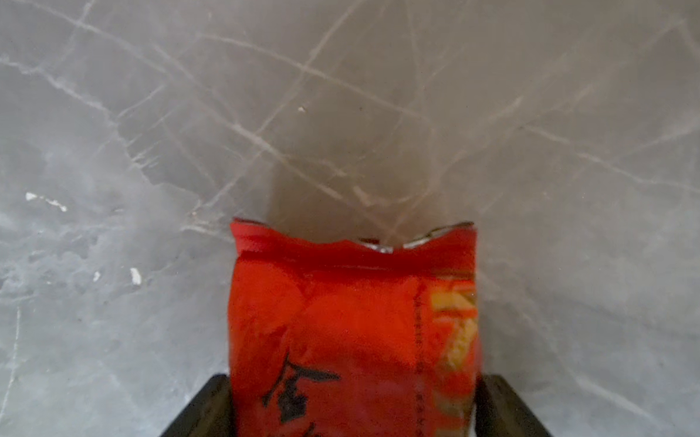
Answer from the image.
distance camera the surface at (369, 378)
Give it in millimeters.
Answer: 85 millimeters, roughly.
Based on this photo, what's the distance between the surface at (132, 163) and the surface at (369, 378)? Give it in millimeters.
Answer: Around 80 millimeters, point to point.
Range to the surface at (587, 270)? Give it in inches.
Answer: The camera is 4.1 inches from the surface at (587, 270).
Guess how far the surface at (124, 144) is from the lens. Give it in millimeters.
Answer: Approximately 105 millimeters.
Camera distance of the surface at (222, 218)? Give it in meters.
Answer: That's 0.107 meters.
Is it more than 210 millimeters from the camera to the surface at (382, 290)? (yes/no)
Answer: No.
